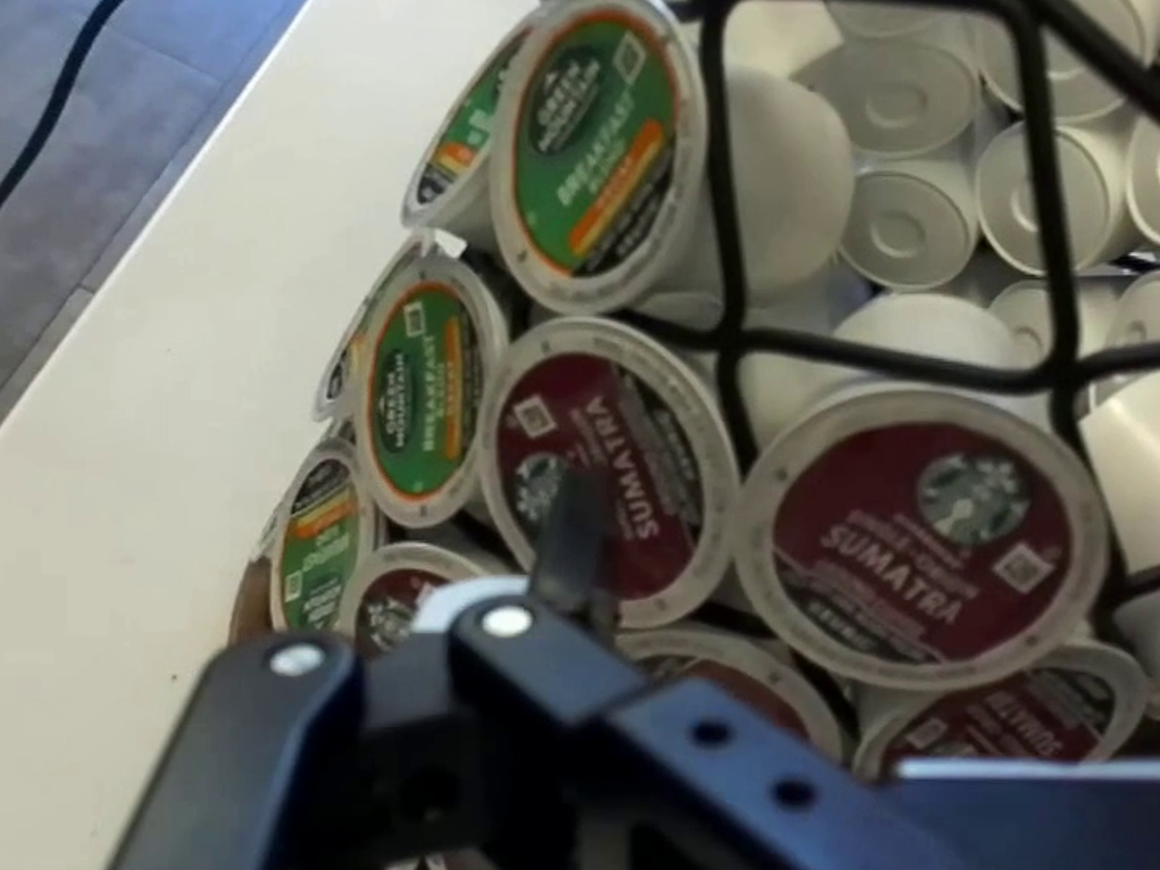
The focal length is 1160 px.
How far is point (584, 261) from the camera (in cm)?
17.8
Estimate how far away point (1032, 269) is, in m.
0.271
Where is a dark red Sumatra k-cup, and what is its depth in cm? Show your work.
Pixel: (924, 535)
Edges: (759, 468), (1085, 618)
Apparent size = √((1085 - 759)² + (618 - 468)²) = 359 px
True size ≈ 4.9 cm
Depth = focal length × true size / apparent size = 1160 × 4.9 / 359 = 15.8 cm
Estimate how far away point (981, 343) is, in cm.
16.5
